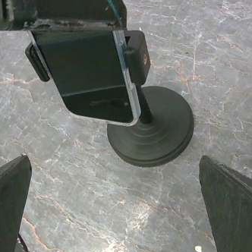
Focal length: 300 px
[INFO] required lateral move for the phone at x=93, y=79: Left.
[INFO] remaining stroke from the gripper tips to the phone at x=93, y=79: 0.105 metres.
